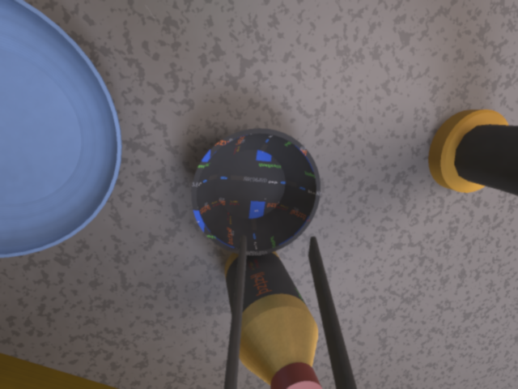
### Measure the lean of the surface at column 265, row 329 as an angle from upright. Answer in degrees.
32°

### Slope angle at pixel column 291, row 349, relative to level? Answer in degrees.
58°

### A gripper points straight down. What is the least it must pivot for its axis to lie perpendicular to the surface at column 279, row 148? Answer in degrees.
61°

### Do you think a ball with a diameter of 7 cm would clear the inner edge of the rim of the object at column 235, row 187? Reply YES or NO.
YES

